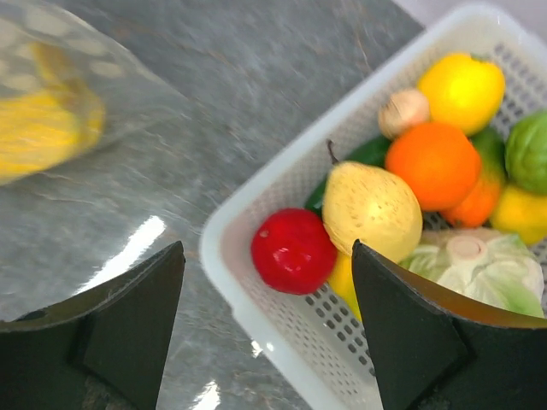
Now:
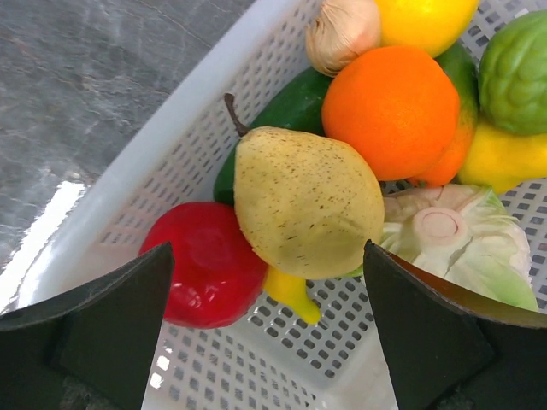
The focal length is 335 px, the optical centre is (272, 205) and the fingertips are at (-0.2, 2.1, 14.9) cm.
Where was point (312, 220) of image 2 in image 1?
[373, 214]
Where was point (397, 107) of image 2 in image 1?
[434, 159]
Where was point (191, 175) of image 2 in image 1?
[294, 193]
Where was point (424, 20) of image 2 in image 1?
[459, 109]
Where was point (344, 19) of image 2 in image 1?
[404, 105]
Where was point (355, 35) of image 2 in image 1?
[411, 115]
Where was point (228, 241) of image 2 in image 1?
[313, 232]
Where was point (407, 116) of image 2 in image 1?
[441, 165]
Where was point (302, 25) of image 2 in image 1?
[377, 107]
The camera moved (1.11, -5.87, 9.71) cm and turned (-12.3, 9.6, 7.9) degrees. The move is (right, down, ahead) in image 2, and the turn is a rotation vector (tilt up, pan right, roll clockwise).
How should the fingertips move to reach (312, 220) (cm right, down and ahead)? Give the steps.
Same point in image 1: (373, 214)
Lens distortion: small
Corrected for the turn = (373, 214) rotated by (12.3, -9.6, -7.9) degrees = (311, 132)
Shift in y = 132 − 220 = -88 px
Pixels from centre = 132 − 205 = -73 px
Depth = (focal length × move down − pixels from centre × move ahead) / shift = (335 × (-5.87) − (-73) × 9.71) / (-88) = (-1966.45 − (-708.83)) / (-88) = -1257.62 / (-88) = 14.3 cm
Right of the camera = (x − centre x) × depth / focal length = (312 − 272) × 14.3 / 335 = 1.7 cm
Down from the camera = (y − centre y) × depth / focal length = (220 − 205) × 14.3 / 335 = 0.6 cm
Offset = (right, down, depth) − fingertips = (1.7, 0.6, 14.3) − (-0.2, 2.1, 14.9) = (1.9, -1.5, -0.6) cm
Would the fingertips close on that exact spot? maybe
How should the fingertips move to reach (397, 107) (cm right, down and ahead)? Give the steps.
Same point in image 1: (434, 159)
Lens distortion: small
Corrected for the turn = (434, 159) rotated by (12.3, -9.6, -7.9) degrees = (364, 69)
Shift in y = 69 − 107 = -38 px
Pixels from centre = 69 − 205 = -136 px
Depth = (focal length × move down − pixels from centre × move ahead) / shift = (335 × (-5.87) − (-136) × 9.71) / (-38) = (-1966.45 − (-1320.56)) / (-38) = -645.89 / (-38) = 17.0 cm
Right of the camera ≈ 6.5 cm
Down from the camera ≈ -5.1 cm
Offset = (right, down, depth) − fingertips = (6.5, -5.1, 17.0) − (-0.2, 2.1, 14.9) = (6.7, -7.2, 2.1) cm
Would the fingertips close on that exact spot? no
